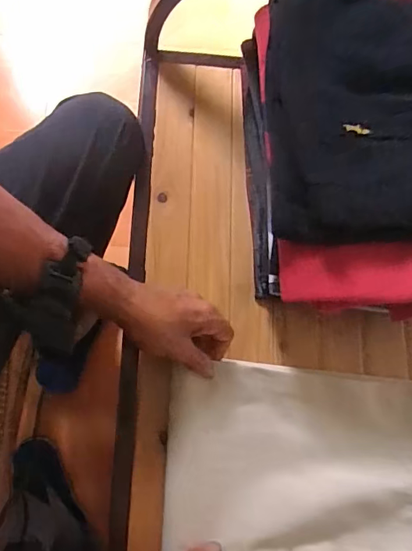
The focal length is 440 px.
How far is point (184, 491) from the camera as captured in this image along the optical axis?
45.0 cm

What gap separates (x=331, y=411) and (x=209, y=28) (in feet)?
3.065

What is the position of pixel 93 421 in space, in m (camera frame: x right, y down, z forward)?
(-0.222, 0.272, 0.809)

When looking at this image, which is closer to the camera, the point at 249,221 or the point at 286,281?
the point at 286,281

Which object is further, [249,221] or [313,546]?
[249,221]

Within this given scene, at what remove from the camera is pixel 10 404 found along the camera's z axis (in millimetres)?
548

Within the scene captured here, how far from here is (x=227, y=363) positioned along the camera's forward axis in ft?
1.620

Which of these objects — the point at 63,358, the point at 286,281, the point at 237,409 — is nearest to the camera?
the point at 286,281

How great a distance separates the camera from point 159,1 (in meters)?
0.523

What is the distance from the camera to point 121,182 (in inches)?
21.10

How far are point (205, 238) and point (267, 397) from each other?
0.623ft

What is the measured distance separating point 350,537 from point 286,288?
0.256 meters

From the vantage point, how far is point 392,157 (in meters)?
0.473

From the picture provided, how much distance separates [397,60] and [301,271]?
239mm

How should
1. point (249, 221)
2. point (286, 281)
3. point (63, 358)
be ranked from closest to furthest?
point (286, 281), point (249, 221), point (63, 358)

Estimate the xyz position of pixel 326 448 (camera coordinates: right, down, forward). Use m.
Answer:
(0.111, 0.176, 0.500)

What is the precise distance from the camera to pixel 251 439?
0.485m

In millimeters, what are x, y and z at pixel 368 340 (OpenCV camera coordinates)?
(167, 71, 550)

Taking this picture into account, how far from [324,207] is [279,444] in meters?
0.244

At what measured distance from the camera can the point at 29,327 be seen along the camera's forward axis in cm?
40.7

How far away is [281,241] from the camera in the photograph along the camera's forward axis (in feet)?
1.453

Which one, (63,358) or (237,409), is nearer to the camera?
(237,409)

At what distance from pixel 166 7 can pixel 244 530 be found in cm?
58.2
